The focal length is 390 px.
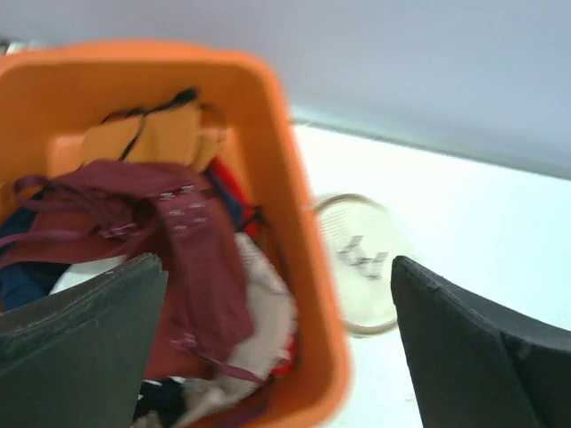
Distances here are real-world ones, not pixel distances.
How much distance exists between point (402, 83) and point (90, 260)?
1.363 feet

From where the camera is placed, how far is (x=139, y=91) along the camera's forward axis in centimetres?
41.2

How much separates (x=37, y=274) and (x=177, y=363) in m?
0.127

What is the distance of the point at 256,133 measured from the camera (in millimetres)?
453

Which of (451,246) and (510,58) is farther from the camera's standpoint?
(451,246)

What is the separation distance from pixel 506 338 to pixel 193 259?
277mm

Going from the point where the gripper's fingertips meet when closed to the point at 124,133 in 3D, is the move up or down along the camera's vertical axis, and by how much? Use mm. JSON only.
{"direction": "up", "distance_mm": 103}

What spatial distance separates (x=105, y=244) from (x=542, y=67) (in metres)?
0.512

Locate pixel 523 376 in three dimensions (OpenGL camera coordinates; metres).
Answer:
(0.039, -0.027, -0.063)

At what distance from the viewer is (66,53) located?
0.359 m

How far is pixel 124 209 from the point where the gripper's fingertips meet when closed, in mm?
210

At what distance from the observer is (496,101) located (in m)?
0.515

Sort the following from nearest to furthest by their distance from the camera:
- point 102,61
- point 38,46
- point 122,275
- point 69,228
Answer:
point 122,275 < point 69,228 < point 102,61 < point 38,46

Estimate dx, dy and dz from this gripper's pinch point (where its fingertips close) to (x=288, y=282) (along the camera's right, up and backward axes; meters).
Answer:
(0.007, -0.052, -0.252)

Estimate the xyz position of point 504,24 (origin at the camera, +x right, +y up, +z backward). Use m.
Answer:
(0.229, 0.198, -0.400)

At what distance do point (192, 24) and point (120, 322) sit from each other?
40.9 cm

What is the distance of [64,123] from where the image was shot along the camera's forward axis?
41.2 cm

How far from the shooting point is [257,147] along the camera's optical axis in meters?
0.453

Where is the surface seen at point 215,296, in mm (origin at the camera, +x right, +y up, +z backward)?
(-60, -71, -330)

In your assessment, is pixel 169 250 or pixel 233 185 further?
pixel 233 185

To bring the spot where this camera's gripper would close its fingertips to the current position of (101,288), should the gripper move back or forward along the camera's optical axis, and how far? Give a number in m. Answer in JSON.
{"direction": "back", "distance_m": 0.046}

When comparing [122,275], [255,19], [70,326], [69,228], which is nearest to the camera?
[70,326]

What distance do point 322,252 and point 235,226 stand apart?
9.3cm

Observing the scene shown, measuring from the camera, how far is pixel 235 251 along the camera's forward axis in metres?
0.338

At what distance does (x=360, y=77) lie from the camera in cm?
49.4

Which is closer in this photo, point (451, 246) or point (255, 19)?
point (255, 19)

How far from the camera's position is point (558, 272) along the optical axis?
0.580 metres
